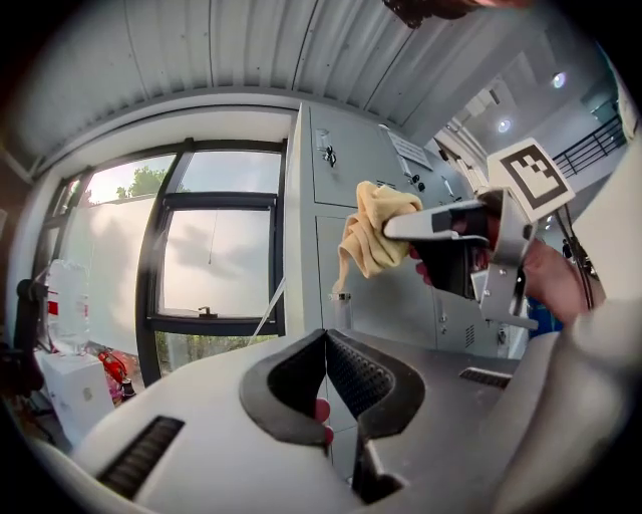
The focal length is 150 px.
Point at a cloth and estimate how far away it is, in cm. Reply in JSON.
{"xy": [370, 236], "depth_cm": 17.4}
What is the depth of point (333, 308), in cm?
24.6
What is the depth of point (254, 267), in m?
0.889
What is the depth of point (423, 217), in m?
0.127
